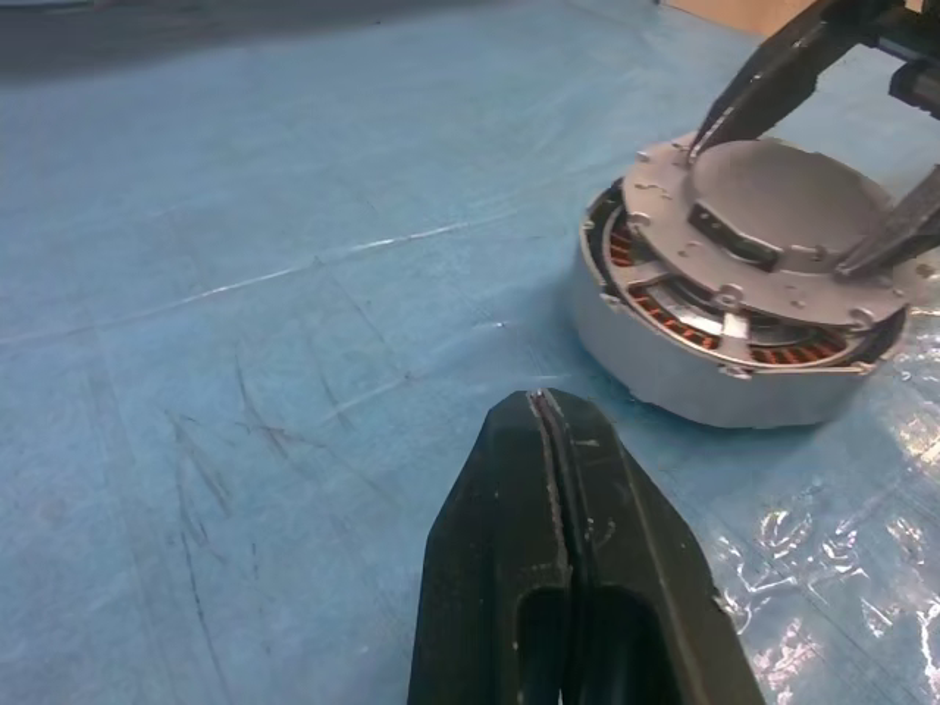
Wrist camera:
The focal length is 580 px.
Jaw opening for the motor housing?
9 cm.
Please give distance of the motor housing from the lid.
5 cm.
